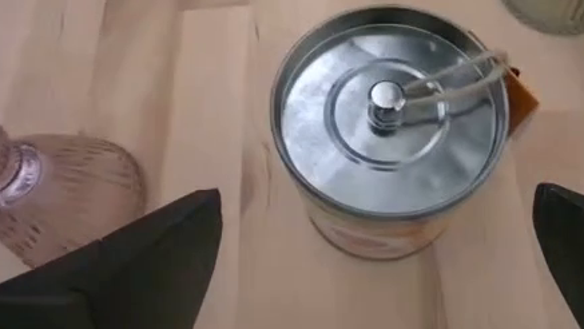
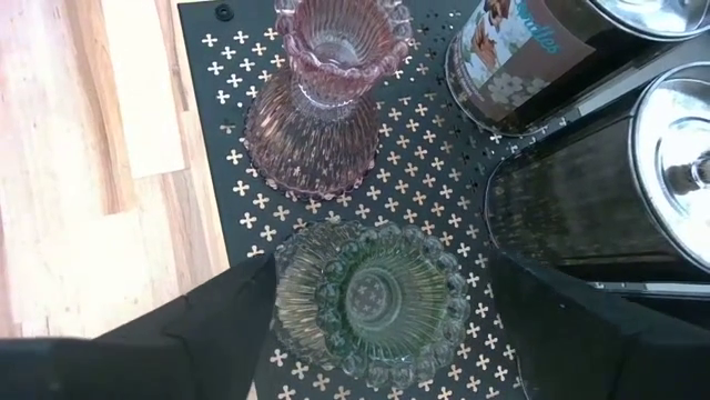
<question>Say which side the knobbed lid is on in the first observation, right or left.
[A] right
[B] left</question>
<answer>[A] right</answer>
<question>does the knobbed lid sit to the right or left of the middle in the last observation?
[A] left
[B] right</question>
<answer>[B] right</answer>
